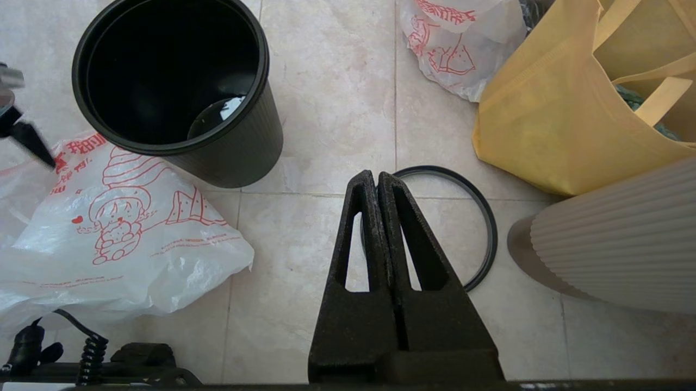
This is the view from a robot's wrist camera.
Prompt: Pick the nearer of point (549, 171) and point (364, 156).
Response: point (549, 171)

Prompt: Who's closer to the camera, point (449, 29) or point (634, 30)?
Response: point (634, 30)

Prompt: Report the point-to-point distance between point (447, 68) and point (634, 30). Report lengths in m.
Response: approximately 0.298 m

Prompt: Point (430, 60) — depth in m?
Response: approximately 0.673 m

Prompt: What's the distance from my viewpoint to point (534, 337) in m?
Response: approximately 0.625 m

